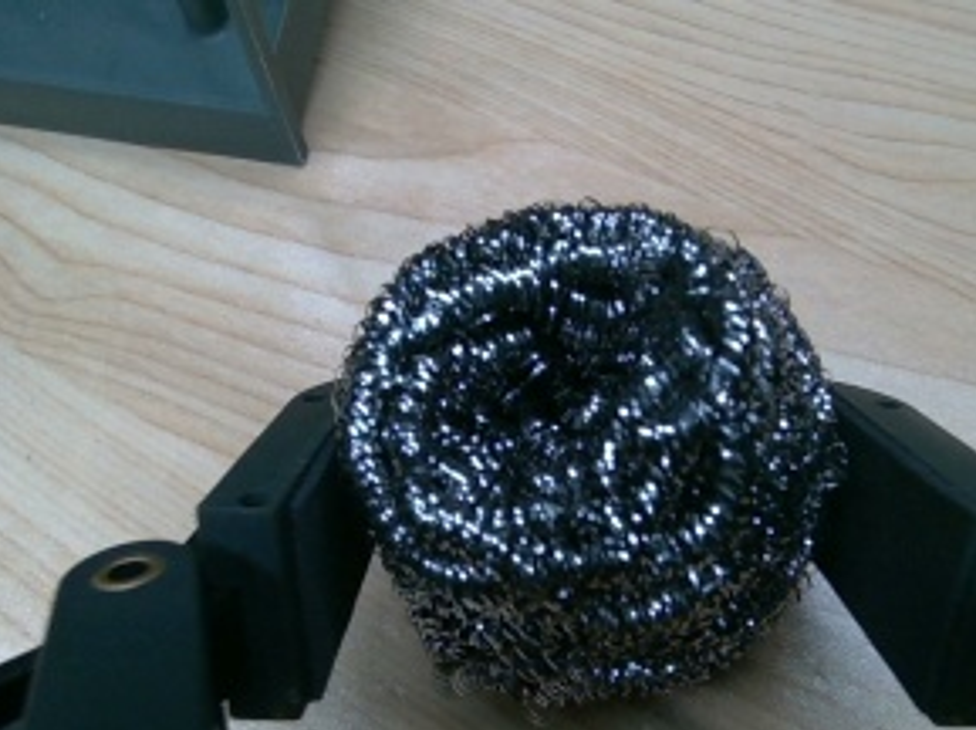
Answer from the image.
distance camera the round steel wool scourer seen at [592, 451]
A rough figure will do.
7 centimetres

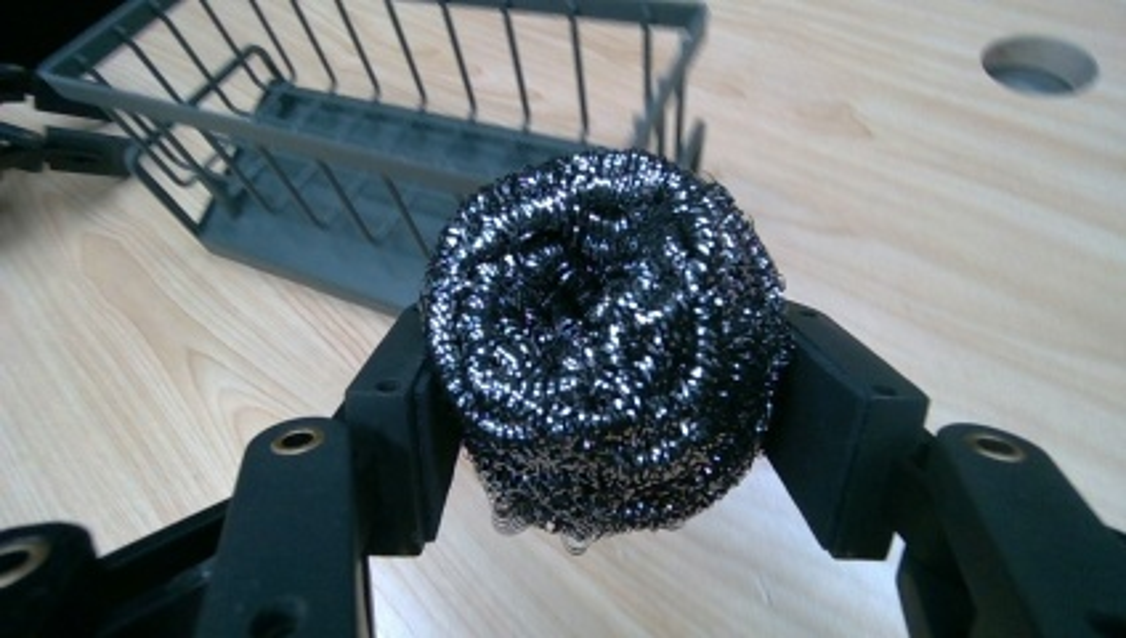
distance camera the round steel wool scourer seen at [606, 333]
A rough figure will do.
7 centimetres

